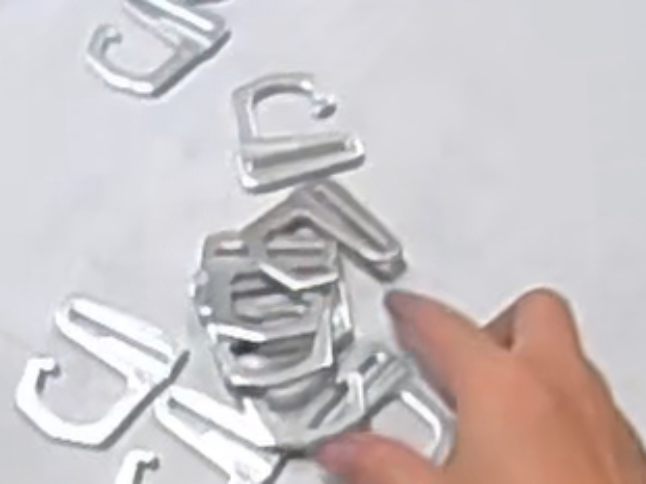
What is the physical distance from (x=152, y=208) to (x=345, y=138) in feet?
0.270

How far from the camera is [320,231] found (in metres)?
0.539

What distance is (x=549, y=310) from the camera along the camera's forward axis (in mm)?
480

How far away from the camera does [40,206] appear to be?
54.7cm

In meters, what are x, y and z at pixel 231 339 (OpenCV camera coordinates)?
(-0.032, 0.034, 0.517)

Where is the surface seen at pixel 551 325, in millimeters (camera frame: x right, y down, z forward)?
(74, 27, 472)

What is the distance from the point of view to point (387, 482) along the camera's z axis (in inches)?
18.24

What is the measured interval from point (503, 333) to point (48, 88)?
0.216 metres

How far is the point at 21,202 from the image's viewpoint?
1.799 ft

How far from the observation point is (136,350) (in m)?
0.515

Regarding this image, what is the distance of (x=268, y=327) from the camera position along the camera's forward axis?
0.518m

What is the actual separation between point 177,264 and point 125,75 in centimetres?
9.3

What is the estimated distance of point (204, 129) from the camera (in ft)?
1.861

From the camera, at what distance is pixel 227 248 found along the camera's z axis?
0.530 meters

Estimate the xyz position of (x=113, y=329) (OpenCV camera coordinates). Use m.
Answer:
(-0.074, 0.031, 0.520)
